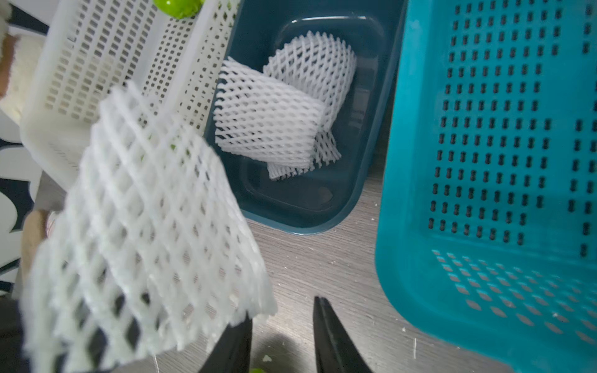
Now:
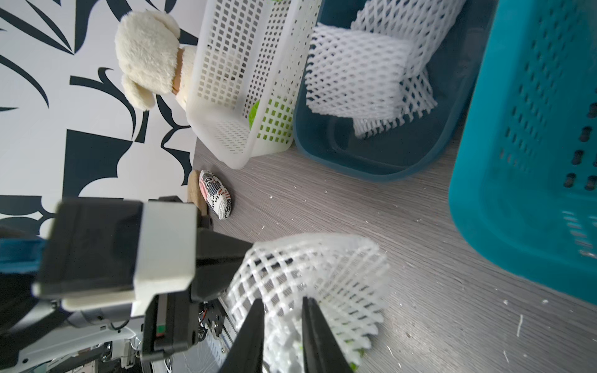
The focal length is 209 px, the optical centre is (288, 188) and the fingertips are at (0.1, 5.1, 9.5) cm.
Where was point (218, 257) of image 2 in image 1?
out of view
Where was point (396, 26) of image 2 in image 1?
[306, 81]
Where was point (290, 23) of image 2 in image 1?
[195, 48]
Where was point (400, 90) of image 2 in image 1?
[314, 144]
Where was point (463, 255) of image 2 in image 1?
[370, 291]
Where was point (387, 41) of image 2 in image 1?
[303, 96]
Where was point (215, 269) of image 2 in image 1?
out of view
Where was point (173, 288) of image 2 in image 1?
out of view
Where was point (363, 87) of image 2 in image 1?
[281, 136]
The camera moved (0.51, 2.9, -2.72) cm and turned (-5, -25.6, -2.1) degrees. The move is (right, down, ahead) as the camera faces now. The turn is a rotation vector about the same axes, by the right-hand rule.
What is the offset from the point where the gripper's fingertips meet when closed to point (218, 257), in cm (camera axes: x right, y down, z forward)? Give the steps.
Same point in image 1: out of view, so can't triangulate
Estimated depth: about 14.7 cm
Right of the camera: about -4.9 cm
Down from the camera: about 4.5 cm
From the fingertips = (right, down, depth) - fingertips = (-4.9, 4.5, 14.7) - (0.1, 5.1, 9.5) = (-5.0, -0.6, 5.2) cm
If I closed now, would that point be between the fingertips? no
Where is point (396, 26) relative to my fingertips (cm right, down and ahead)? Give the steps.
Same point in image 1: (306, 81)
Lens distortion: small
Without the rotation = (306, 81) rotated by (5, 25.6, 2.1) degrees = (421, 39)
Disparity in x = 421 - 396 = 25 px
Pixels from centre = 421 - 288 = 133 px
Depth = (focal length * move right - pixels from centre * move ahead) / disparity = (209 * 0.51 - 133 * (-2.72)) / 25 = (106.59 - (-361.76)) / 25 = 468.35 / 25 = 18.7 cm
Right of the camera: about 9.7 cm
Down from the camera: about -13.5 cm
From the fingertips = (right, down, depth) - fingertips = (9.7, -13.5, 18.7) - (0.1, 5.1, 9.5) = (9.6, -18.6, 9.2) cm
If I closed now, would that point be between the fingertips? no
